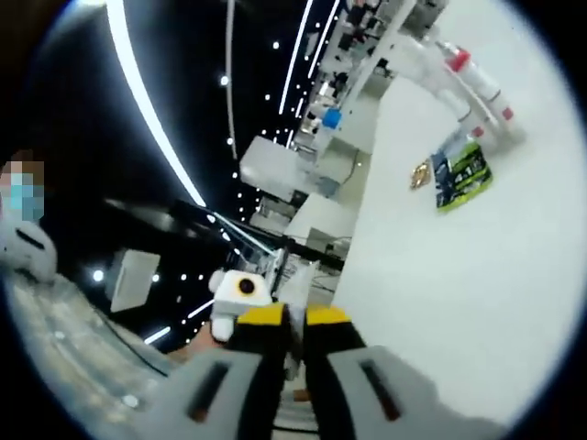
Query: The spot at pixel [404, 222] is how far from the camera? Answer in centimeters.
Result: around 33.9 cm
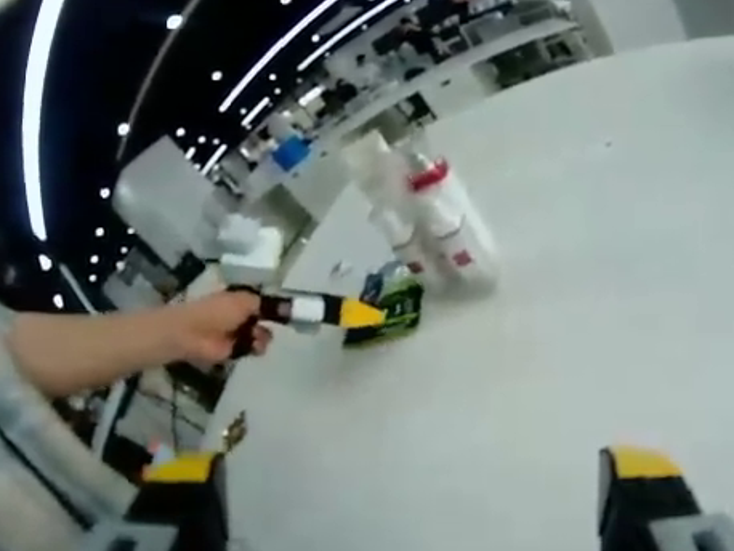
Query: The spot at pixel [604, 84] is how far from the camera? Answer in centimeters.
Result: around 48.8 cm
